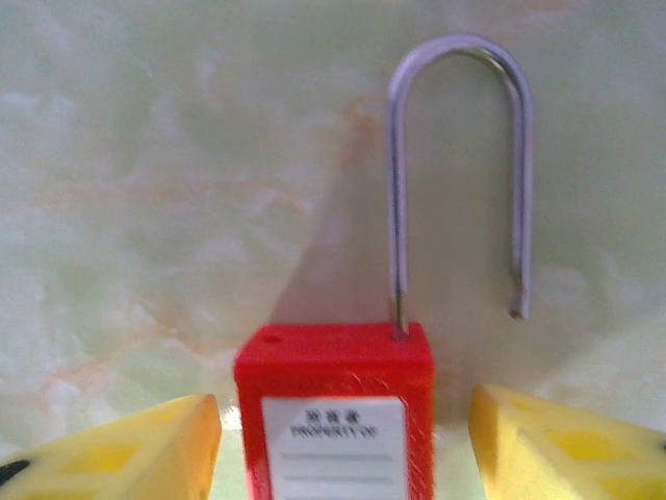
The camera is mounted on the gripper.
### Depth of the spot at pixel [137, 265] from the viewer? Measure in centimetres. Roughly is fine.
10 cm, roughly.

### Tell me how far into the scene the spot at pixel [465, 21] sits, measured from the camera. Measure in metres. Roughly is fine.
Around 0.08 m.

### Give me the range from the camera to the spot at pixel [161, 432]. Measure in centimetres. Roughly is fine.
Estimated at 7 cm.

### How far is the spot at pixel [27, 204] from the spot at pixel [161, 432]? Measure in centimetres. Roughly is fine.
Roughly 7 cm.

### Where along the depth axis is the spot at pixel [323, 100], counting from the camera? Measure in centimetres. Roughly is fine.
I'd estimate 9 cm.

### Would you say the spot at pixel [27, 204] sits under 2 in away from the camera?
No.

